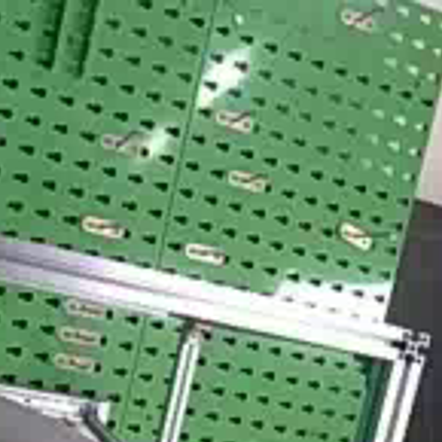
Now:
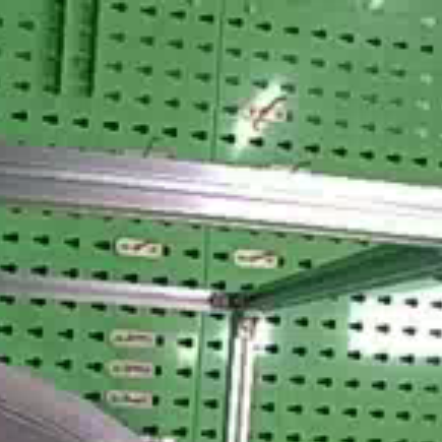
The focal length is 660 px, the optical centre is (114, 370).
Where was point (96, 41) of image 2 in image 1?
[92, 24]
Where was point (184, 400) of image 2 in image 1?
[122, 371]
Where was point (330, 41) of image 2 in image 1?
[302, 64]
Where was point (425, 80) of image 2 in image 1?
[377, 116]
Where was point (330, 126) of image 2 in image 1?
[289, 143]
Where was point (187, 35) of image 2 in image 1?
[177, 34]
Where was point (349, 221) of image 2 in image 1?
[291, 331]
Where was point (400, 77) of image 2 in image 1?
[356, 109]
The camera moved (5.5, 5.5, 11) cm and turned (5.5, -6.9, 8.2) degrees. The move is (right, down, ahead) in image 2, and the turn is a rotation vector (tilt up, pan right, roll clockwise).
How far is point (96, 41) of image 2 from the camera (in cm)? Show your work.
In image 1: (92, 24)
Lens distortion: small
Without the rotation = (92, 24) rotated by (-5.5, 6.9, -8.2) degrees = (128, 102)
Shift in y = 102 − 41 = 61 px
Pixels from centre = 102 − 370 = -268 px
Depth = (focal length × move down − pixels from centre × move ahead) ÷ shift = (660 × 5.5 − (-268) × 11) ÷ 61 = (3630 − (-2948)) ÷ 61 = 6578 ÷ 61 = 107.8 cm
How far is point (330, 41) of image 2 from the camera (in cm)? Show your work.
In image 1: (302, 64)
Lens distortion: small
Without the rotation = (302, 64) rotated by (-5.5, 6.9, -8.2) degrees = (339, 99)
Shift in y = 99 − 41 = 58 px
Pixels from centre = 99 − 370 = -271 px
Depth = (focal length × move down − pixels from centre × move ahead) ÷ shift = (660 × 5.5 − (-271) × 11) ÷ 58 = (3630 − (-2981)) ÷ 58 = 6611 ÷ 58 = 114.0 cm
